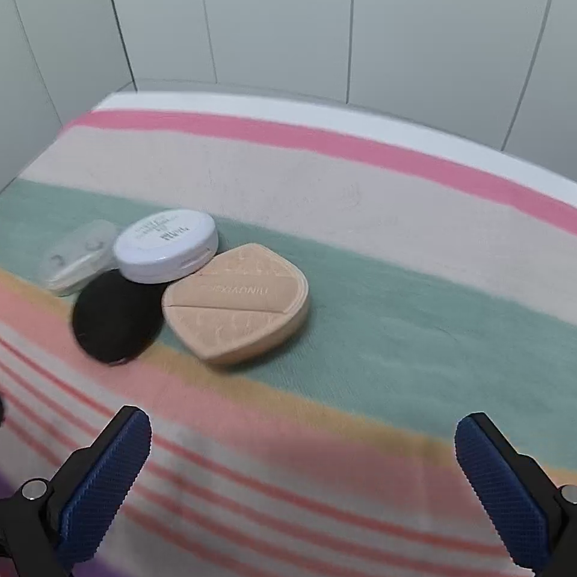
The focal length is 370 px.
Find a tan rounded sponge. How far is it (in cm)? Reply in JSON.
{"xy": [245, 300], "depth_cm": 16.0}
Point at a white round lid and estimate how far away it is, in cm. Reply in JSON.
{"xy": [172, 243], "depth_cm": 17.2}
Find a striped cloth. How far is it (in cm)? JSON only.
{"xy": [302, 544], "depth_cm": 12.5}
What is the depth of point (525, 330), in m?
0.17
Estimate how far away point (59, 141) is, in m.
0.28
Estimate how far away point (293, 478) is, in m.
0.14
